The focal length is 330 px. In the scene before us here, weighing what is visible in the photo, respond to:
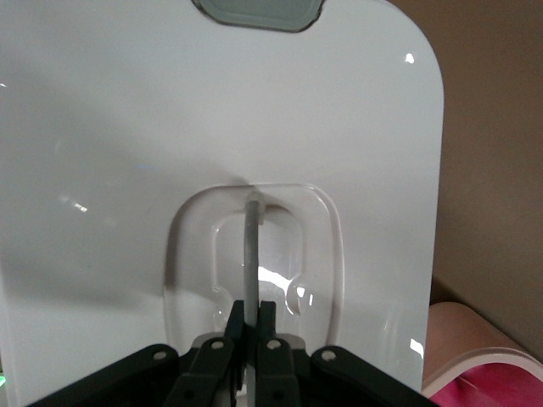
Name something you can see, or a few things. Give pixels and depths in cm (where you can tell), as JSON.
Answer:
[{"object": "thin clear handle", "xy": [251, 246]}, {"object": "lid", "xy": [111, 153], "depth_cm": 16.5}]

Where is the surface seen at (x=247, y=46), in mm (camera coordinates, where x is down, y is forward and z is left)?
(-80, 163, 13)

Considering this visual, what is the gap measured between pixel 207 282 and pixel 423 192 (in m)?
0.14

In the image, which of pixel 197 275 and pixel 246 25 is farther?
pixel 197 275

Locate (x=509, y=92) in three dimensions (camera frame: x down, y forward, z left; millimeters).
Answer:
(-136, 386, -279)

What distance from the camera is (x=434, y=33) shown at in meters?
0.38

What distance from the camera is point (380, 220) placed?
0.20 meters

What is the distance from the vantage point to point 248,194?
7.18 inches

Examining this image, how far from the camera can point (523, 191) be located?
416 mm

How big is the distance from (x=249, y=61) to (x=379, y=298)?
157 mm

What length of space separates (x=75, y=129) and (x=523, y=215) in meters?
0.50

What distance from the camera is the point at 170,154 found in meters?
0.17

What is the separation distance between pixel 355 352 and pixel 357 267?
0.06 metres

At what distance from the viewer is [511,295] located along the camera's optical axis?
1.499 ft

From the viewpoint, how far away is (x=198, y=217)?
0.592ft

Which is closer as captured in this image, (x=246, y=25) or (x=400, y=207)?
(x=246, y=25)

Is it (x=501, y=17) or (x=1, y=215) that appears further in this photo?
(x=501, y=17)

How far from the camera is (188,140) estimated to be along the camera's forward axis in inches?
6.71
